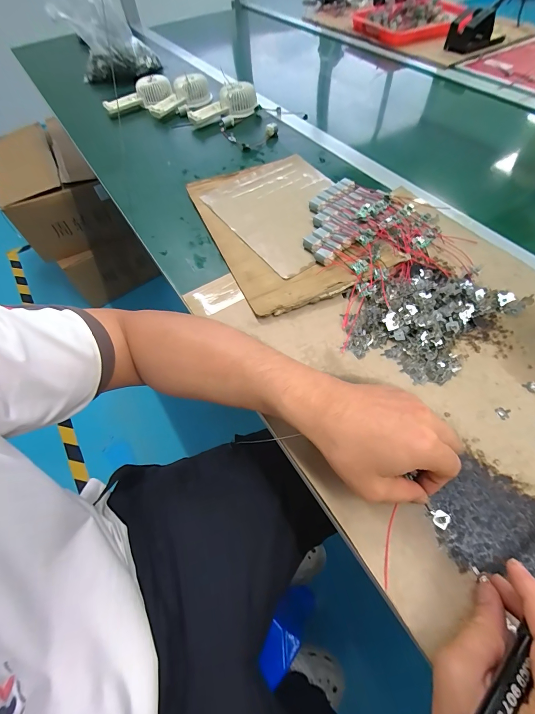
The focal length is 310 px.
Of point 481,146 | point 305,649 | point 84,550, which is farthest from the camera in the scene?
point 481,146

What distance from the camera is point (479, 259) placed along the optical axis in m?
0.429

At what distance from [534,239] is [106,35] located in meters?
1.700

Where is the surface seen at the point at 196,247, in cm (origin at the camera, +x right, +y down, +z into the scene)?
(-11.1, -17.0, 48.8)

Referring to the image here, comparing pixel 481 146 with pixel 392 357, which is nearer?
pixel 392 357

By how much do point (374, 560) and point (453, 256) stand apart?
397mm

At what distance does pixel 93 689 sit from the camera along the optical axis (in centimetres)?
24.5

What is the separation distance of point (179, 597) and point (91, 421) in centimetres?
98.1

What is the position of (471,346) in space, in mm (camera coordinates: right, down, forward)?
(235, -12, 360)

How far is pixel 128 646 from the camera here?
279 mm

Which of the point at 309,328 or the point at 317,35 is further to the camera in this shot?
the point at 317,35

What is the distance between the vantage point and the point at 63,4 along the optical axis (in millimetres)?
756

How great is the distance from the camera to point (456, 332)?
0.362m

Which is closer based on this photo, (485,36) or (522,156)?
(485,36)

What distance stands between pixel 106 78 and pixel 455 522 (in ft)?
3.949

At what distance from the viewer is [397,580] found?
0.831 ft

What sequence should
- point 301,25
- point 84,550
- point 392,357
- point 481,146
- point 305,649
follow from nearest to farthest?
1. point 84,550
2. point 392,357
3. point 305,649
4. point 301,25
5. point 481,146

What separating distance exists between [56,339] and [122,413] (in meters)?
1.006

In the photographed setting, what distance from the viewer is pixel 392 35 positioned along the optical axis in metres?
0.881

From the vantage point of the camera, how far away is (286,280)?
42.5 centimetres

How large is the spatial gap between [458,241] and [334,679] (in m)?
0.871

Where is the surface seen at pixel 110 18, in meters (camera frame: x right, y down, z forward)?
(-0.400, -0.862, 0.797)

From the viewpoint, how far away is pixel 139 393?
3.910 feet
